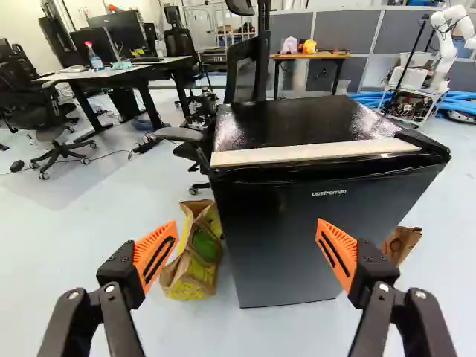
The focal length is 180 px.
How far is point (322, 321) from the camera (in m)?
0.786
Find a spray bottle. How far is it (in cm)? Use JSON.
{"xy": [94, 59], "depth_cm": 153.6}
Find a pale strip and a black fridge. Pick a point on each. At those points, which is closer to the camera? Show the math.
Pale strip: at (312, 153), depth ≈ 34.9 cm
Black fridge: at (297, 223), depth ≈ 41.8 cm
Comparison: 34.9 < 41.8
Closer: pale strip
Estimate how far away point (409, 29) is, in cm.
219.4
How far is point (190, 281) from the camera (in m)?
0.792
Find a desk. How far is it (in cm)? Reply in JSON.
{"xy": [111, 73], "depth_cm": 136.1}
